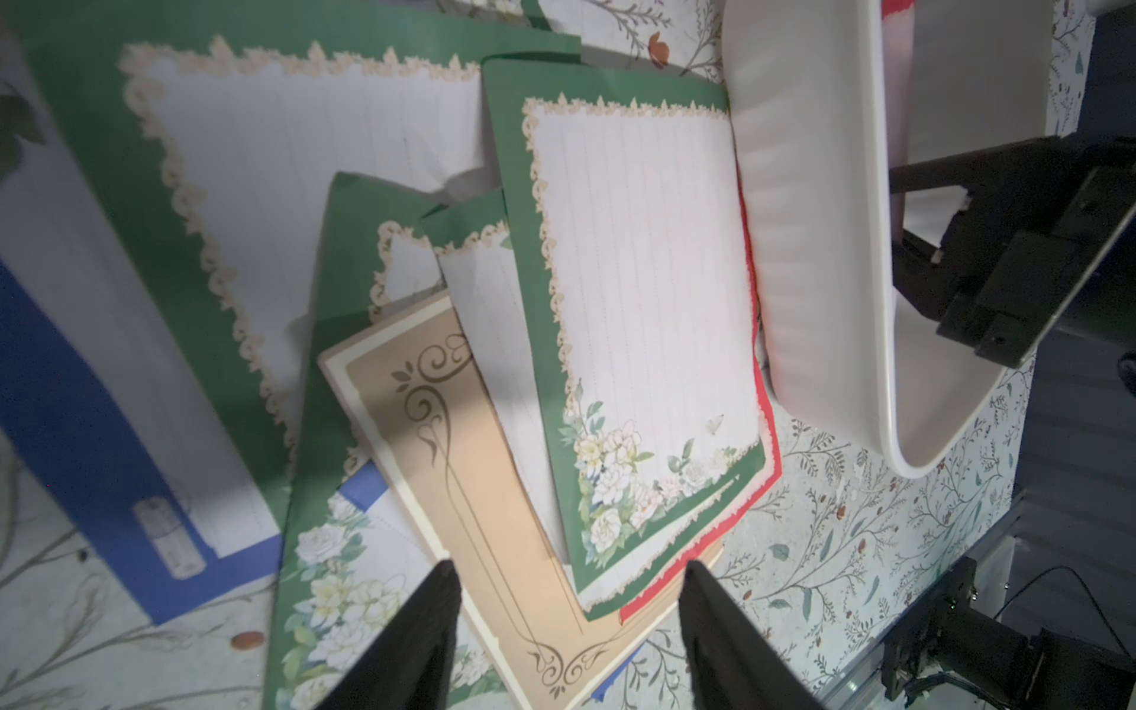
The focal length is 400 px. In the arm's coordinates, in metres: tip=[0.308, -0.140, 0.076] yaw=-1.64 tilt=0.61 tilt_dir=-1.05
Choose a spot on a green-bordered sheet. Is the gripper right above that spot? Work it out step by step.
Green-bordered sheet: at (639, 319)
Where the gripper would land: (497, 493)
Error right in the image: about 0.054 m
Error up in the image: about 0.054 m
Image right, in the arm's axes = (cos(yaw), sin(yaw)) = (cos(-1.64), sin(-1.64)) = (-0.069, -0.998)
Image up, in the arm's axes = (-sin(yaw), cos(yaw)) = (0.998, -0.069)
Move = error right * image right + error up * image up = 0.054 * (-0.069, -0.998) + 0.054 * (0.998, -0.069) = (0.050, -0.058) m
New position = tip + move = (0.308, -0.140) + (0.050, -0.058) = (0.358, -0.198) m
Distance to move = sqrt(0.050^2 + (-0.058)^2) = 0.077 m
Lined up (within 0.02 m)? 0.077 >= 0.02, so no
